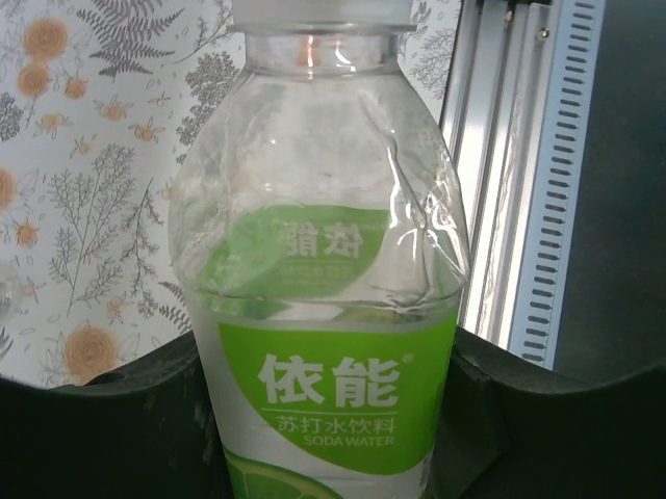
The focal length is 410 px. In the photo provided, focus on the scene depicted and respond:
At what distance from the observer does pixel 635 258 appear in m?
0.36

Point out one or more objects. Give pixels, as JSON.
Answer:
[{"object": "clear bottle", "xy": [328, 260]}]

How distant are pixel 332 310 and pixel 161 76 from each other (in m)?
0.38

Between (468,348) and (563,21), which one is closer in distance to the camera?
(468,348)

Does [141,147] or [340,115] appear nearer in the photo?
[340,115]

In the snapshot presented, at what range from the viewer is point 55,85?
0.37 m

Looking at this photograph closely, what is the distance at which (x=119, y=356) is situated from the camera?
344mm

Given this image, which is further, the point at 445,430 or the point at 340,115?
the point at 445,430

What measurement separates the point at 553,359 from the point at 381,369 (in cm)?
33.6

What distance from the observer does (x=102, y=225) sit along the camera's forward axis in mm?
356

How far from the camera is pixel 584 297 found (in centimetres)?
35.2

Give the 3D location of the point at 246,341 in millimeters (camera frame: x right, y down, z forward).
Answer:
(-15, 16, 73)

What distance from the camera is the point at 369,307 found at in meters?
0.07

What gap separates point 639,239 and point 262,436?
1.318 feet

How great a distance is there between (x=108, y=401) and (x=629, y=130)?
1.497 ft

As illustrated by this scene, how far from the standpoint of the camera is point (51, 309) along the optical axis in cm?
34.8

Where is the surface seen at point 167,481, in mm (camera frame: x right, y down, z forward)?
(-28, 40, 70)

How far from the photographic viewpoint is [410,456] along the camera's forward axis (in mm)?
87
